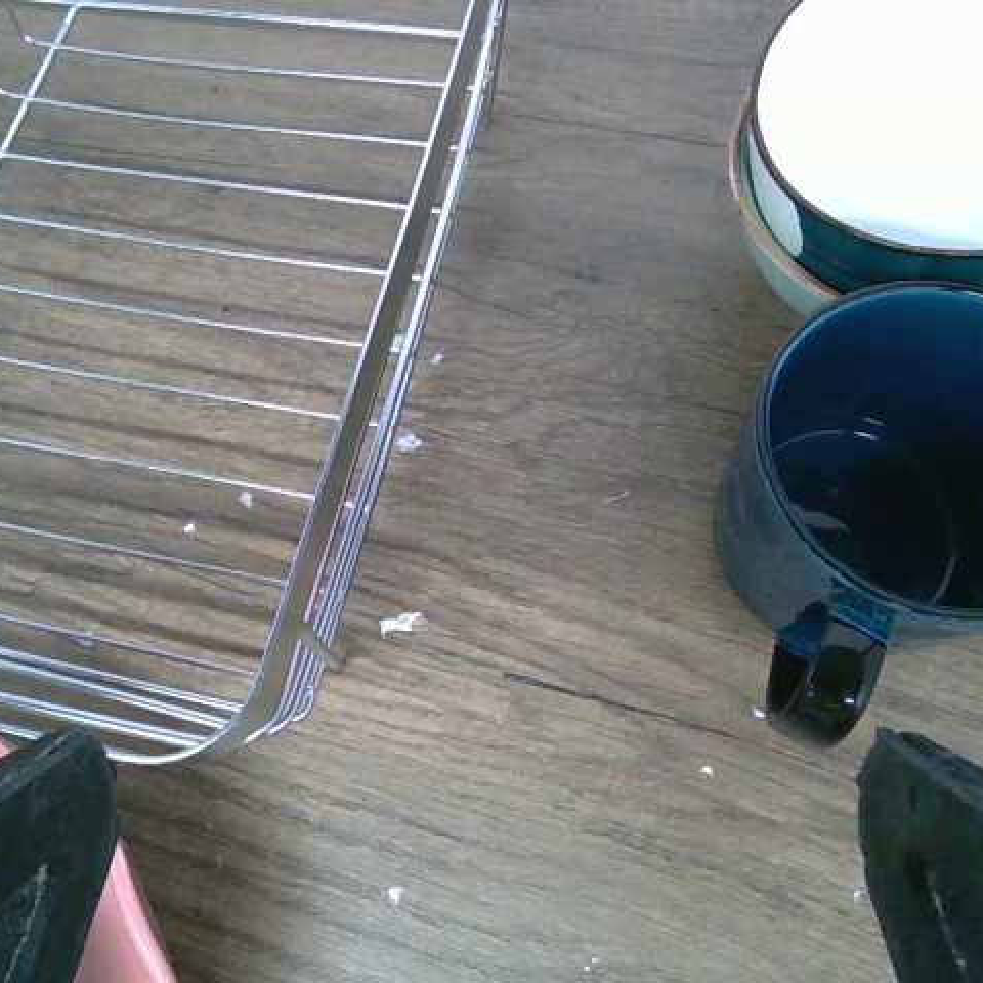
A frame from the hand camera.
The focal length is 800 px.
From the camera's perspective, does the hand sit right or left of the dark blue mug? Format: JSON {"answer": "left"}
fingertips short of the dark blue mug after moving the gripper 10 centimetres forward? Format: JSON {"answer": true}
are your jaws right of the bowl at [934, 138]? Format: JSON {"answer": false}
In the image, to move the bowl at [934, 138] to the dark blue mug, is the direction down or up? Format: JSON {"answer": "down"}
